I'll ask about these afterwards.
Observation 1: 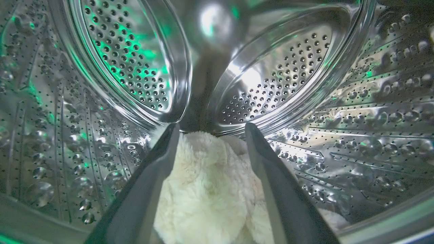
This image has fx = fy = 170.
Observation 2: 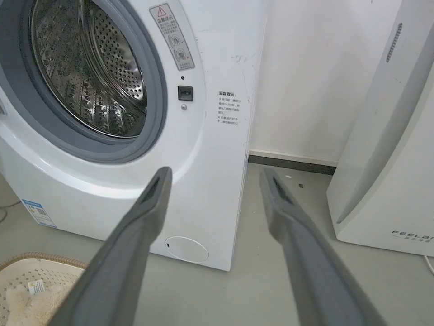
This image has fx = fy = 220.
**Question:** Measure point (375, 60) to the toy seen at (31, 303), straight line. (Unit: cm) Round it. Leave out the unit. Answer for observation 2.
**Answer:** 105

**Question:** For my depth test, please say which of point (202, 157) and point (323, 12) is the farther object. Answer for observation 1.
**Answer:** point (323, 12)

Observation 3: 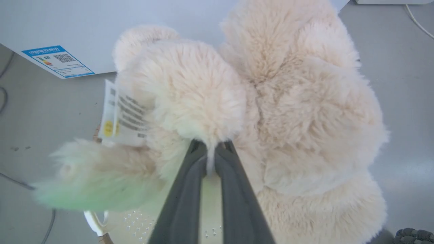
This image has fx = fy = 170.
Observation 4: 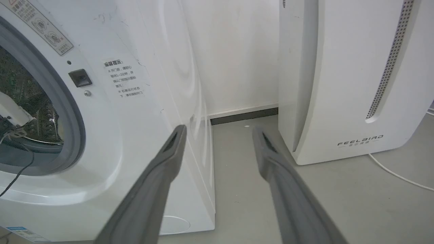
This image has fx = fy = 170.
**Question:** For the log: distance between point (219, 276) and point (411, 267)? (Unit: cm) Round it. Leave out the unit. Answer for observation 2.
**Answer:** 55

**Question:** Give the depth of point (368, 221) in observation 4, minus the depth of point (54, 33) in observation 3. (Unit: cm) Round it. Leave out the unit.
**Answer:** 17

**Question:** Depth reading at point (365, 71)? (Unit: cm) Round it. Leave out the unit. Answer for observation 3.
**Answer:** 49

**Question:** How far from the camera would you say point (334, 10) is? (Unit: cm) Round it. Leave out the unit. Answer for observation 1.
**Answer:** 29

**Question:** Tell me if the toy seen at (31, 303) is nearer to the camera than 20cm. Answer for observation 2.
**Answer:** no

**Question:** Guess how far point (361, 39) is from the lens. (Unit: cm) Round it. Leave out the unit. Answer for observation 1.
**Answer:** 28

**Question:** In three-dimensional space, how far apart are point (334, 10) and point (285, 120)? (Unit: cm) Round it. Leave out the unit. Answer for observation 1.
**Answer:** 22

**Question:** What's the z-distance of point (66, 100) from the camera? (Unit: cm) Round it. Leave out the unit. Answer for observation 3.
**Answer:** 40

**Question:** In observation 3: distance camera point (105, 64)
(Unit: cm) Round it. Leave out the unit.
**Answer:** 35

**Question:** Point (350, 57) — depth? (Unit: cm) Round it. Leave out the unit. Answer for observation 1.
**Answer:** 29

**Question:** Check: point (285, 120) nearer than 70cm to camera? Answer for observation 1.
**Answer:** yes

